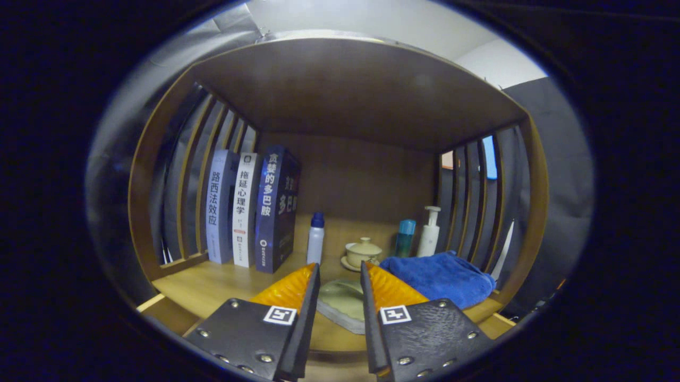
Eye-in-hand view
How much deeper does the spot at pixel (354, 101) sit in the image than the worktop at (212, 286)? I need it in centimetres.
9.7 centimetres
If I drew a straight line from the blue towel at (441, 276) to the spot at pixel (331, 242), how long would it be? I need it in centimetres.
29.0 centimetres
How far away from the viewer does the spot at pixel (232, 205) sit? I need it in centimetres.
29.1 centimetres
Quick one: depth of the blue towel at (441, 276)? I need it in centimetres.
22.9 centimetres
Say the depth of the spot at pixel (302, 110). I need it in centimetres.
31.6 centimetres
how far away is the spot at pixel (331, 242) from the camera in this shot
I need it in centimetres.
44.3 centimetres
